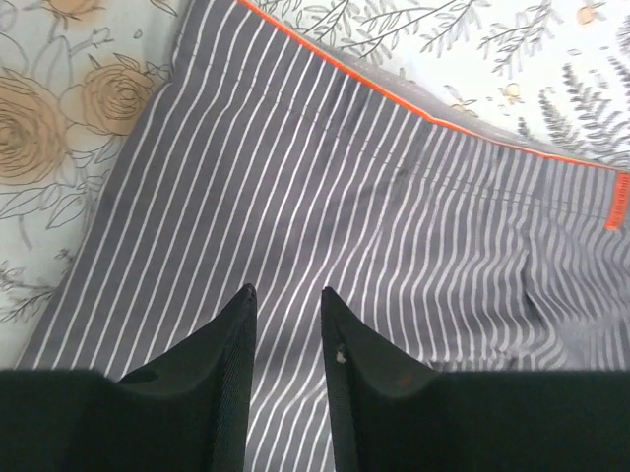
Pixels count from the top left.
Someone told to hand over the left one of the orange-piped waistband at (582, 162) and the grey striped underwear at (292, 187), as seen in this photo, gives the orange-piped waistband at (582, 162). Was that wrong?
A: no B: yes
B

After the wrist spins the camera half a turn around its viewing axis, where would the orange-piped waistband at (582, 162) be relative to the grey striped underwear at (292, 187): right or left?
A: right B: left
B

